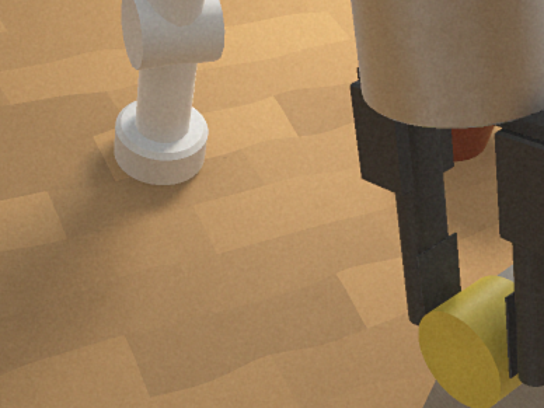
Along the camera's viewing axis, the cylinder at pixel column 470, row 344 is 39 cm out.
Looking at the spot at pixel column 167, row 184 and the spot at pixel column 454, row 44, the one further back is the spot at pixel column 167, row 184.
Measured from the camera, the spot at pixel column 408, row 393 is 71 cm away.
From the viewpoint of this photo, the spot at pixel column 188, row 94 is 76 cm away.
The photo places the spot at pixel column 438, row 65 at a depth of 31 cm.
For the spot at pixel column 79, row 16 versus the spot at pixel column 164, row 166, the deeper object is the spot at pixel column 79, row 16.
